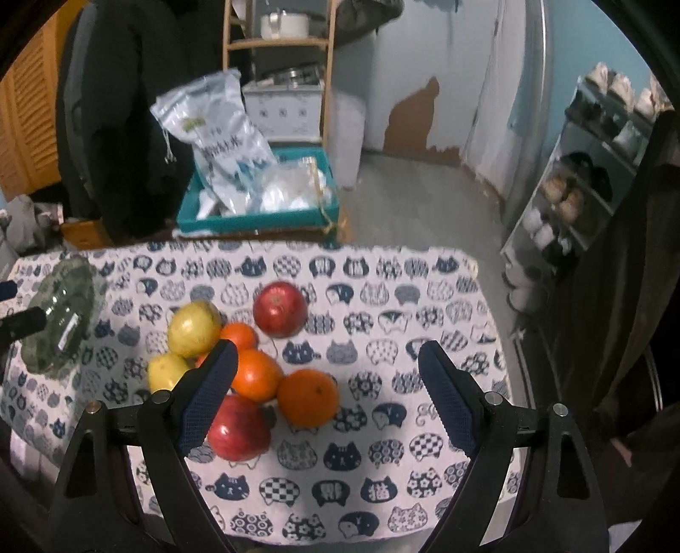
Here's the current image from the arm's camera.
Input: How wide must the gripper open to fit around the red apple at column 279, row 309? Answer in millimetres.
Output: It measures about 67 millimeters.
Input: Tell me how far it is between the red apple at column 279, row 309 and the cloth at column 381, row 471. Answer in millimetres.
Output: 221 millimeters or so.
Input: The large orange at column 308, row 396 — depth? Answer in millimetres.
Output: The camera is 240 millimeters from the large orange at column 308, row 396.
